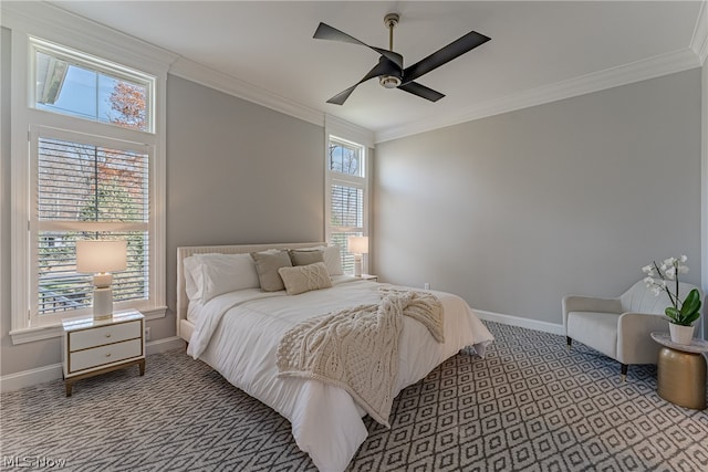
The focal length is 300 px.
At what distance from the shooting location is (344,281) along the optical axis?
12.1 ft

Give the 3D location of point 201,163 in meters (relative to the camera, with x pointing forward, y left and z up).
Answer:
(3.50, 1.76, 0.84)

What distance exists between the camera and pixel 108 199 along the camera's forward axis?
287cm

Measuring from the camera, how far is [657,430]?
2016mm

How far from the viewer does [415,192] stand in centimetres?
520

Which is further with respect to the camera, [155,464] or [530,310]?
[530,310]

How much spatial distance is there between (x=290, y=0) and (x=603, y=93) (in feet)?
11.8

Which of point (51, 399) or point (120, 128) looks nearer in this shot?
point (51, 399)

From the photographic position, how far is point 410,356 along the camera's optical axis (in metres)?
2.23

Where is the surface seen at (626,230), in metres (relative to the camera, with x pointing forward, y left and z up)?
(3.42, -3.08, 0.06)

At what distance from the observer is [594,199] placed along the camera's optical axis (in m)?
3.62

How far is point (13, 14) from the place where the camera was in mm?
2396

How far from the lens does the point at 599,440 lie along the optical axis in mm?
1918

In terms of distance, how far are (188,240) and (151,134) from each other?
1.16 meters

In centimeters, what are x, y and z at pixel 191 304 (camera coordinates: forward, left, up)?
(312, 167, -71)

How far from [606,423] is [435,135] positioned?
4.12 m

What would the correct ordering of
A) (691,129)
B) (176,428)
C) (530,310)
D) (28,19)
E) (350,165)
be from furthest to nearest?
(350,165) → (530,310) → (691,129) → (28,19) → (176,428)

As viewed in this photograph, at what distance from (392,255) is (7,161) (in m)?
4.75

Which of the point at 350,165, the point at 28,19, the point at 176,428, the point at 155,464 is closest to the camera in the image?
the point at 155,464

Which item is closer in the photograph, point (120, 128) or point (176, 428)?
point (176, 428)

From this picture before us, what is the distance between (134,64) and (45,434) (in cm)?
316

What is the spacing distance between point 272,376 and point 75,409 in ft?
5.14

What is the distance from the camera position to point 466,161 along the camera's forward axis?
4.60m
